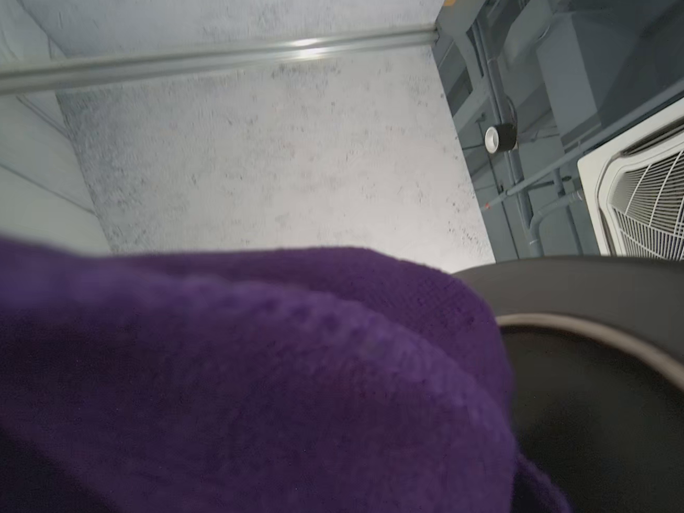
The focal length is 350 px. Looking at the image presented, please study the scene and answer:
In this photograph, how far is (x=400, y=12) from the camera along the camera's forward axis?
715 mm

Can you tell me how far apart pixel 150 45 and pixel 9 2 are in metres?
0.157

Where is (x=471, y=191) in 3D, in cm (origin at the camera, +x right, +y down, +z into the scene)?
(29.6, -13.5, 75.8)

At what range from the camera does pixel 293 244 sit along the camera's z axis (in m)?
0.723

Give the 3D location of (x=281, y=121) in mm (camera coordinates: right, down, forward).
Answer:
(-107, -244, 743)

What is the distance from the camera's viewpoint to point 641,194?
125.2 cm

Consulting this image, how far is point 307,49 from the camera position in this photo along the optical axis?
73.8 cm

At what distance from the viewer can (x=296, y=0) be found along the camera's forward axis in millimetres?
653

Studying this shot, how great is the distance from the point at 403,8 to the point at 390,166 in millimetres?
279

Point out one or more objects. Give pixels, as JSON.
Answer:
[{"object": "purple cloth", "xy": [224, 417]}]

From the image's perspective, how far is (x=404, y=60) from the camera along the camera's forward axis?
0.772m

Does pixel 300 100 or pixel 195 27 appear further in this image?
pixel 300 100

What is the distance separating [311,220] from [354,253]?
2.150ft

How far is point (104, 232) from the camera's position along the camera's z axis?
2.322 ft

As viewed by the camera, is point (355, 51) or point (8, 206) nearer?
point (8, 206)

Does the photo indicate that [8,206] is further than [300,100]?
No

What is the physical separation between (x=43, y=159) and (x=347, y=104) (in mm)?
510

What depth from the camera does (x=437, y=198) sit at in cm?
75.1
